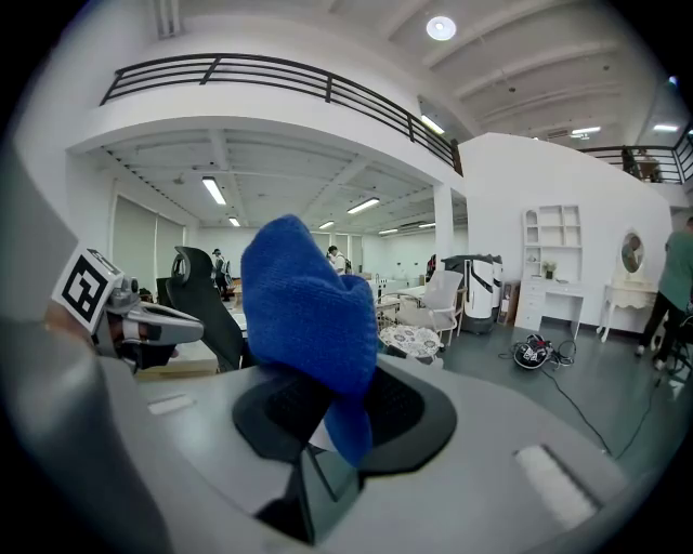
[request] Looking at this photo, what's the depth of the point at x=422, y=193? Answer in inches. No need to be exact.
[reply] 132in
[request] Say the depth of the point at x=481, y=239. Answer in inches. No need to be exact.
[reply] 105in
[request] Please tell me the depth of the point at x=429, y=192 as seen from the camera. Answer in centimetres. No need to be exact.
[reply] 320cm
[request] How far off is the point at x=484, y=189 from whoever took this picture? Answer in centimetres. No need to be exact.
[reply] 249cm
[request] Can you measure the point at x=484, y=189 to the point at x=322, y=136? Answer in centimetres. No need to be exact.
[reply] 316cm
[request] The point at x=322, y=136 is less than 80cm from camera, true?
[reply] no
